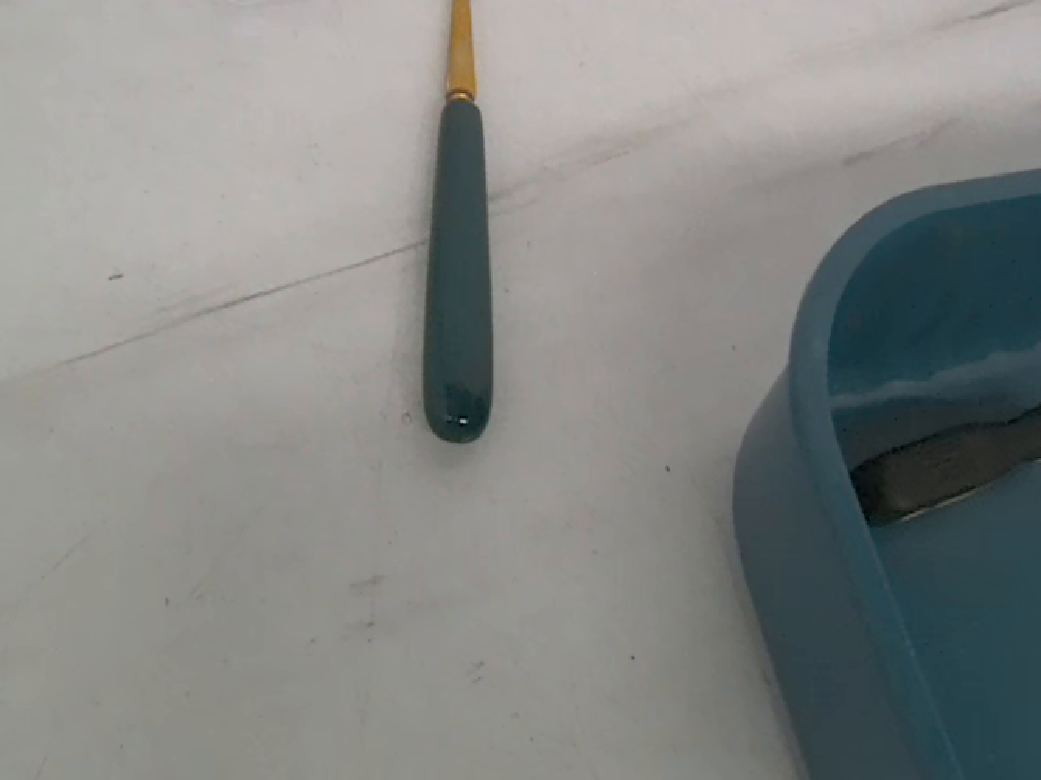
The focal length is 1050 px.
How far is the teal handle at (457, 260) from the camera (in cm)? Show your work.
Actual span ≈ 8.4 cm
Edges: (457, 97), (457, 442)
Span in pixels = 442 - 97 = 345 px
Depth = focal length * actual span / span in pixels = 1050 * 8.4 / 345 = 25.6 cm
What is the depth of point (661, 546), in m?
0.230
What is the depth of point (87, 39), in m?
0.257
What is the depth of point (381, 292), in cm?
24.3
